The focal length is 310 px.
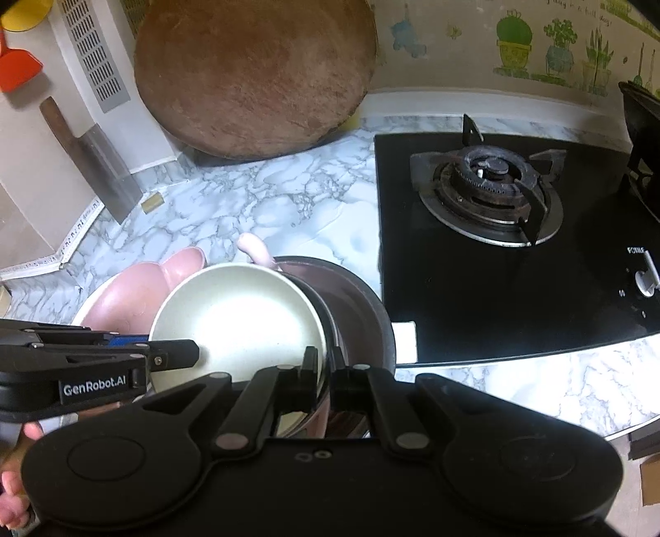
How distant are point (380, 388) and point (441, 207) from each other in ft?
1.042

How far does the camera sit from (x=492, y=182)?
1.009 feet

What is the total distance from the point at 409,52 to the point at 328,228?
394 mm

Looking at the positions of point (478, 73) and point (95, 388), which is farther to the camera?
point (478, 73)

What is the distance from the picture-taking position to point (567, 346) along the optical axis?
0.711 feet

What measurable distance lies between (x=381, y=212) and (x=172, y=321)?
0.914ft

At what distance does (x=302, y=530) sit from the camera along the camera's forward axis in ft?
0.115

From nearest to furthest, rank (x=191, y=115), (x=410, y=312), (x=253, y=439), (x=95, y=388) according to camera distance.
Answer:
(x=253, y=439), (x=95, y=388), (x=410, y=312), (x=191, y=115)

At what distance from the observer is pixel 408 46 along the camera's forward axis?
429 millimetres

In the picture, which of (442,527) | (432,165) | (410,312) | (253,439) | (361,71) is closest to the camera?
(442,527)

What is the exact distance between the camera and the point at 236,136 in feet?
1.551

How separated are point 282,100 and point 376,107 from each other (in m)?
0.211

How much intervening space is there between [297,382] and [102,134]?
2.039 ft

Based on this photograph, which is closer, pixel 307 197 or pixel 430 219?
pixel 430 219

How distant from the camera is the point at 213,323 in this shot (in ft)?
0.622

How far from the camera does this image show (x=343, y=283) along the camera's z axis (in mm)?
252

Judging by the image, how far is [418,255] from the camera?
1.040ft

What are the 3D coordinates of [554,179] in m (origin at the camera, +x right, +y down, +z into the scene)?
(0.335, -0.147, 0.337)

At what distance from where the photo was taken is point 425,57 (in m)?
0.440

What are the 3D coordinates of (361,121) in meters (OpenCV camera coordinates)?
(0.073, -0.317, 0.550)

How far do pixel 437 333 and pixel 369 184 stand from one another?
0.247m

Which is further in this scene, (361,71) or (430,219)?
(361,71)

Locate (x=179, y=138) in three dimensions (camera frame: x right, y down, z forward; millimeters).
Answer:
(-260, -254, 461)
